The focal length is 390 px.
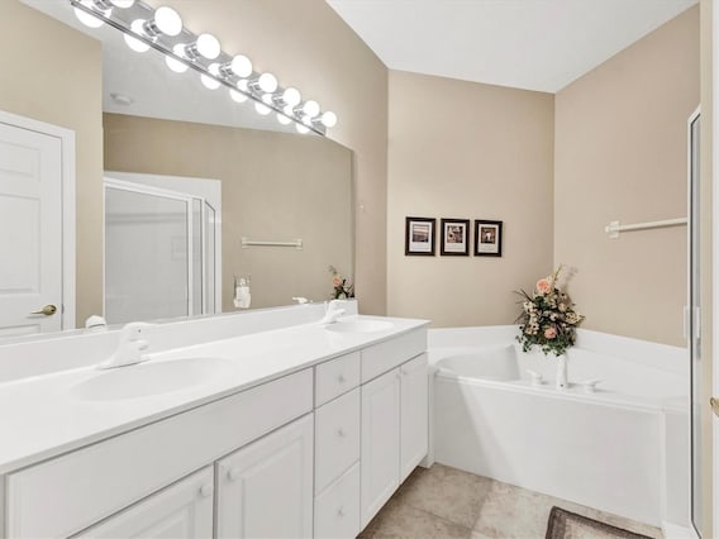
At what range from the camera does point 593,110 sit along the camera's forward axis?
2.79 meters

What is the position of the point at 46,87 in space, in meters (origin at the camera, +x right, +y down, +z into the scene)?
(-0.85, -0.50, 1.09)

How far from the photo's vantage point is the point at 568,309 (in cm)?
290

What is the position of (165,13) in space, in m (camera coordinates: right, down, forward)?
(-0.68, -0.90, 1.39)

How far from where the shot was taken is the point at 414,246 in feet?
9.60

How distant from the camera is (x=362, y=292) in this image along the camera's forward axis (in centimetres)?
260

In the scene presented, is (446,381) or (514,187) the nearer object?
(446,381)

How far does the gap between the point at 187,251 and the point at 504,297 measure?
7.95 ft

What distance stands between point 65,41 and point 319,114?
126cm

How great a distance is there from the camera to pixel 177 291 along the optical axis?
4.87 feet

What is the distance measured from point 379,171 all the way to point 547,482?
2162mm

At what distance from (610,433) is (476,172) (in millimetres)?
1993

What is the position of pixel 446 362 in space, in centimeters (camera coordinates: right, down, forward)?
(59, 62, 258)

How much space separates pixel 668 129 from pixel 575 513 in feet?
7.21

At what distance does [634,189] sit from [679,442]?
1563mm

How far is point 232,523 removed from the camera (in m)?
0.98

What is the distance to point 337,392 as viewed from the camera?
54.8 inches

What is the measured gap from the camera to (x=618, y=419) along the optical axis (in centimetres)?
182

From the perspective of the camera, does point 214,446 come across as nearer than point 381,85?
Yes

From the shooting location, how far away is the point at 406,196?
2922 millimetres

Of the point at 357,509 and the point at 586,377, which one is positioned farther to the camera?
the point at 586,377

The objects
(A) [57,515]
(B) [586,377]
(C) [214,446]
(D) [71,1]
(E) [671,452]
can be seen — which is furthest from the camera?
(B) [586,377]

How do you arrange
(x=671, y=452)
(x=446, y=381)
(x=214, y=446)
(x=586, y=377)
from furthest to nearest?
(x=586, y=377) → (x=446, y=381) → (x=671, y=452) → (x=214, y=446)
